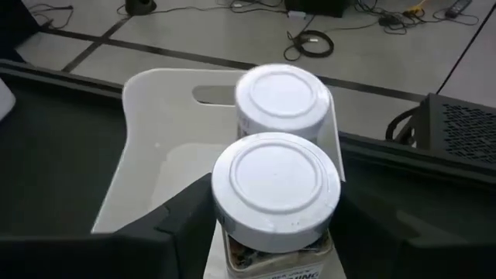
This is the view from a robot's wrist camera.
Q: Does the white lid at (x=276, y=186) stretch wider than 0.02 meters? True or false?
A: true
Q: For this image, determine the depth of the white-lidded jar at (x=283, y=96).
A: 0.122 meters
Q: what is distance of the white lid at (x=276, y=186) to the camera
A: 0.089 meters
